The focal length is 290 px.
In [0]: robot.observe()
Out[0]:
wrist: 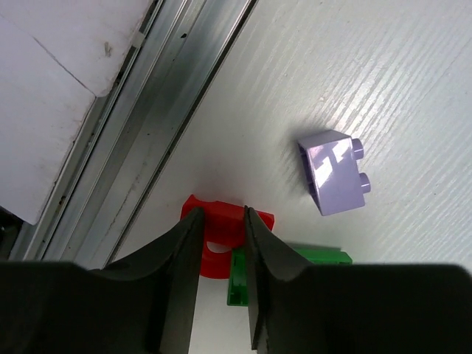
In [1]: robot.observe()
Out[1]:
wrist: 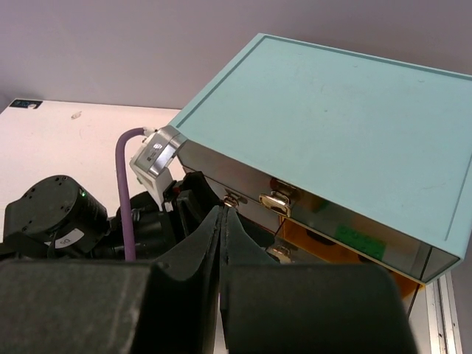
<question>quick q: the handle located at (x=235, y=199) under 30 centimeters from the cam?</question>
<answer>no</answer>
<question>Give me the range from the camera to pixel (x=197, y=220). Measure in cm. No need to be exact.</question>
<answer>26 centimeters</answer>
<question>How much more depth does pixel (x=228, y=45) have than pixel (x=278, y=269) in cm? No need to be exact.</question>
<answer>53 centimeters</answer>
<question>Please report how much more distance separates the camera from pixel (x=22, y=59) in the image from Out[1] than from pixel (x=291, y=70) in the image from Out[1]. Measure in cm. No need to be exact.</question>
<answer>35 centimeters</answer>
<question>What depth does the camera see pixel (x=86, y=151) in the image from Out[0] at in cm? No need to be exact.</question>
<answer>16 centimeters</answer>
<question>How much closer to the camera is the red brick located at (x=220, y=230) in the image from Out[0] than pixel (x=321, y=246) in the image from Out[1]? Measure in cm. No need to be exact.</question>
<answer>24 centimeters</answer>
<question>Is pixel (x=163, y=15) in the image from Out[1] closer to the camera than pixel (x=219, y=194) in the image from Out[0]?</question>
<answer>no</answer>
